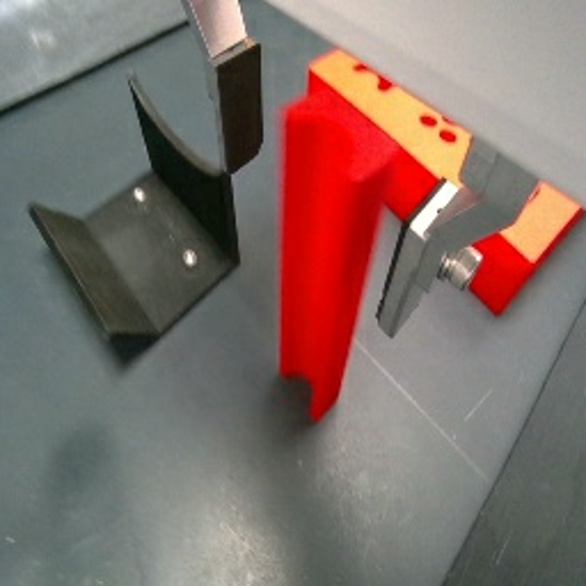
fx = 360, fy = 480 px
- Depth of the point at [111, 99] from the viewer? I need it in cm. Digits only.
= 39.3
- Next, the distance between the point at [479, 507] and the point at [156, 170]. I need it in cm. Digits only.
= 31.4
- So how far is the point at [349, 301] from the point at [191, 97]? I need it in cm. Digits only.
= 32.1
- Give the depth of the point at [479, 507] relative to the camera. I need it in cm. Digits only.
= 21.1
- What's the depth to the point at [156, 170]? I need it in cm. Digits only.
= 32.3
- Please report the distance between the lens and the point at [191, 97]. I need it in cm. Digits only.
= 39.6
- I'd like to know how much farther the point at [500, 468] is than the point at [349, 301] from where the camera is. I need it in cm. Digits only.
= 6.4
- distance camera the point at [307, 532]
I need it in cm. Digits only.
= 20.4
